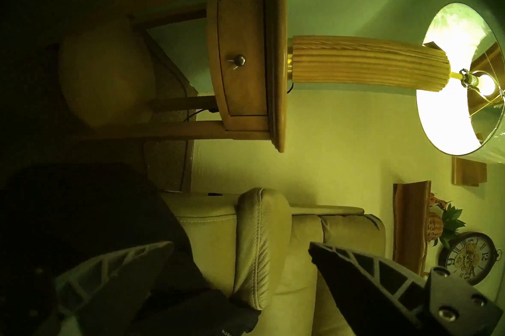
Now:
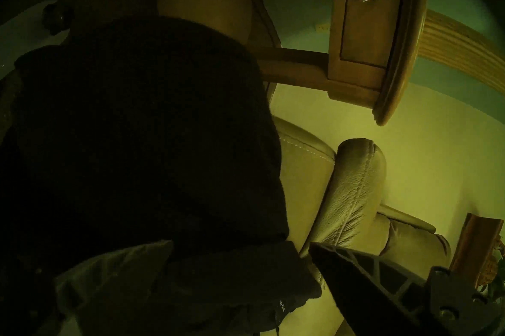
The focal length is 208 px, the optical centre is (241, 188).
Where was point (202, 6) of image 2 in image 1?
[104, 78]
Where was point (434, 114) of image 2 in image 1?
[338, 111]
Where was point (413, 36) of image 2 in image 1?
[279, 88]
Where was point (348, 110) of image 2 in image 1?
hidden
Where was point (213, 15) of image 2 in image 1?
[117, 82]
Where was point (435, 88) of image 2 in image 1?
[334, 87]
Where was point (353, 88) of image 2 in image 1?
[248, 133]
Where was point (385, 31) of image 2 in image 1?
[258, 88]
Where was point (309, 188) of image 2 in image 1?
[221, 243]
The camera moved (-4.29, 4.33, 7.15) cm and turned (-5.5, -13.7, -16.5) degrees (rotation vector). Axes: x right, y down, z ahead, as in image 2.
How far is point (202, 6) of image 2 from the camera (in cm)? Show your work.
In image 1: (104, 78)
Lens distortion: too large to triangulate
Depth ≈ 49.7 cm
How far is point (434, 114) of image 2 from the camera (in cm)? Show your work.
In image 1: (338, 111)
Lens distortion: too large to triangulate
Depth ≈ 95.1 cm
